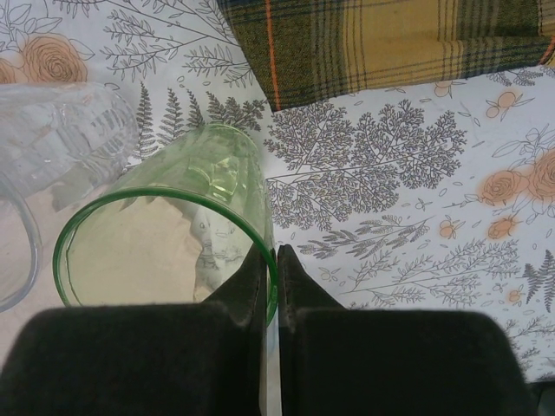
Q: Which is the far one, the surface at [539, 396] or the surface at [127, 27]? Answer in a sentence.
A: Of the surface at [539, 396] and the surface at [127, 27], the more remote from the camera is the surface at [539, 396].
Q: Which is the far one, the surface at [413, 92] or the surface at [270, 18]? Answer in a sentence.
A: Of the surface at [413, 92] and the surface at [270, 18], the more remote from the camera is the surface at [413, 92].
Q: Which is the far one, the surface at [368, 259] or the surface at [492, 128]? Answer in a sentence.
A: Of the surface at [368, 259] and the surface at [492, 128], the more remote from the camera is the surface at [368, 259].
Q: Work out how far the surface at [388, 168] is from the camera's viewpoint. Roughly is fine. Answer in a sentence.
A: In camera coordinates, the surface at [388, 168] has a depth of 25 centimeters.
